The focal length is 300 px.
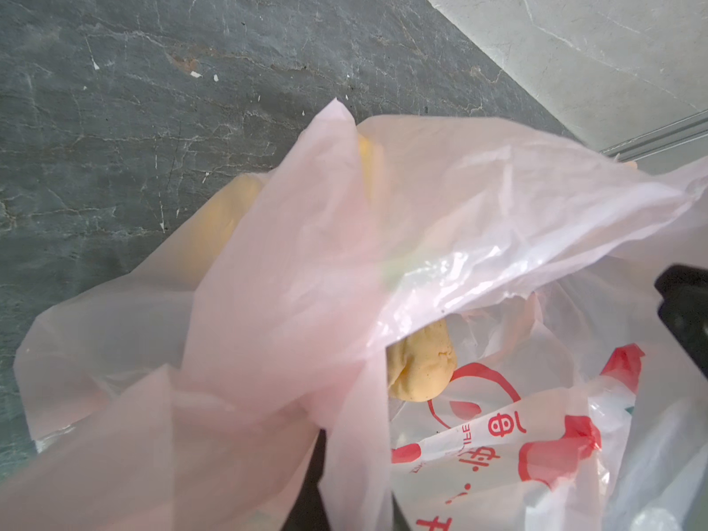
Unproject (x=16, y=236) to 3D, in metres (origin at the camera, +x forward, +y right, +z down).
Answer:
(0.152, -0.178, -0.014)

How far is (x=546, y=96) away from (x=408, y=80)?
39.5 cm

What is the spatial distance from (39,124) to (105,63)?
0.055 m

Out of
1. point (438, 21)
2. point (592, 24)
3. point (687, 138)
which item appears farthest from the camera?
point (687, 138)

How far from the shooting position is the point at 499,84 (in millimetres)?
477

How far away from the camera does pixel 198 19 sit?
220mm

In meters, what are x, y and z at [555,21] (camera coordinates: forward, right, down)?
(0.447, 0.309, -0.351)

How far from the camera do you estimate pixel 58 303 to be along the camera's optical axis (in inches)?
6.17

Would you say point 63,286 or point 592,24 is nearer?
point 63,286

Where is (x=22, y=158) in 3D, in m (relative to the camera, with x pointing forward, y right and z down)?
(0.157, -0.182, -0.055)

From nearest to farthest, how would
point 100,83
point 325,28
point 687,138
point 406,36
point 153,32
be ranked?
point 100,83, point 153,32, point 325,28, point 406,36, point 687,138

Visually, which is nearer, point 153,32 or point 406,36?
point 153,32

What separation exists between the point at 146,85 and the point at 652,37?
0.707m

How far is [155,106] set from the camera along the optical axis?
7.72 inches

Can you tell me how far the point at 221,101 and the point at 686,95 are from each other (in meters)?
0.828

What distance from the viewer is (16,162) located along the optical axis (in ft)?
0.508

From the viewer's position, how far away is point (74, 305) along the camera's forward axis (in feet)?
0.522

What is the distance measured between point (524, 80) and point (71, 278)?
67.6cm

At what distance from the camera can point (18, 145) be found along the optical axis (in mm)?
156

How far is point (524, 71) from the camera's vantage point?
52.7cm

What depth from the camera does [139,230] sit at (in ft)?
0.596

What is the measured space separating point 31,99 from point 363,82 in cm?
26.0

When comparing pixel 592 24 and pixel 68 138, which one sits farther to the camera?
pixel 592 24
